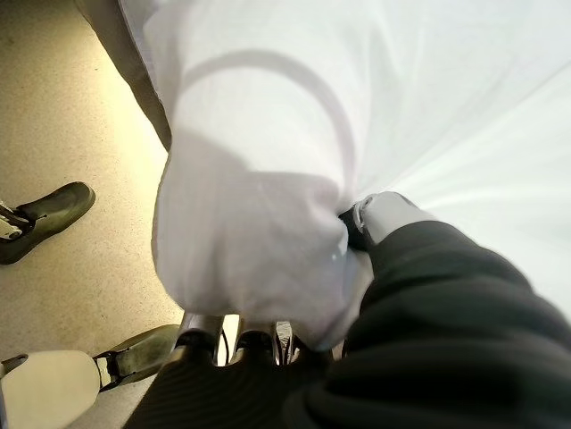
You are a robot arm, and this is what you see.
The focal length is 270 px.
please estimate depth for point (3, 214) -> around 402 mm
How far is point (122, 397) from where the picture was taken? -> around 385 mm
what is distance of point (153, 346) to the camera -> around 380 mm
Please give distance of point (3, 214) from point (122, 397). -> around 322 mm
